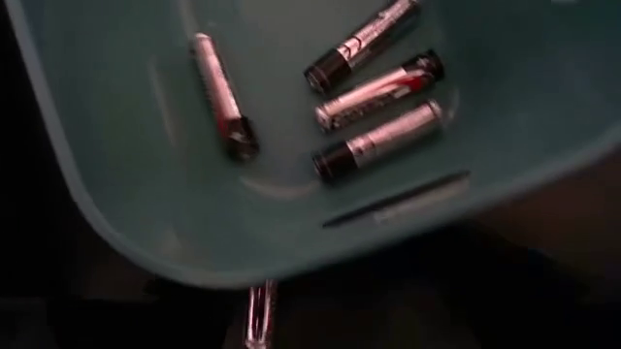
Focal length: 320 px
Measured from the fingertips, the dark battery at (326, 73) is 2.1 inches away.
